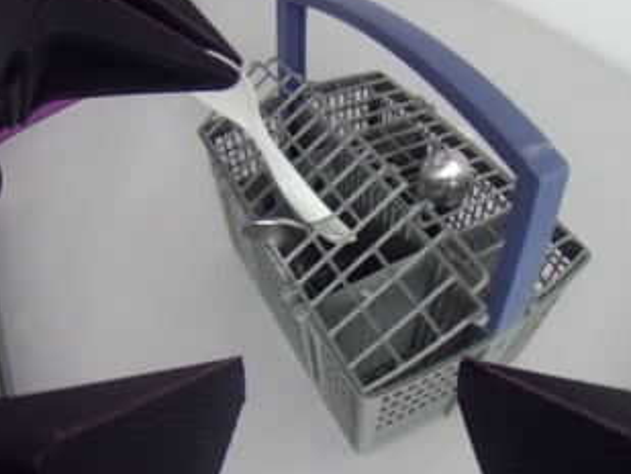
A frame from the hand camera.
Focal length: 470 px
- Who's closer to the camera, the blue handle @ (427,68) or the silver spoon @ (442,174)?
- The blue handle
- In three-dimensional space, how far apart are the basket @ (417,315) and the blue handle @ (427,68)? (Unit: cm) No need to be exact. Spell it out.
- Eleven centimetres
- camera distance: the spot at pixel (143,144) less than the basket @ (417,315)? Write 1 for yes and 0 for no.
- 0
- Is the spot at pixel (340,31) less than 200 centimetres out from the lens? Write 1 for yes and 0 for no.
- 1
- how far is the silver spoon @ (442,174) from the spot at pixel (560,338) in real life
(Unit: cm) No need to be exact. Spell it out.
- Eighteen centimetres
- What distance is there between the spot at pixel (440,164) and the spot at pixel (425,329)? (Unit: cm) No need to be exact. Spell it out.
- Nine centimetres
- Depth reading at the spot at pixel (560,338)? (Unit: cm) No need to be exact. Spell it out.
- Thirty-one centimetres
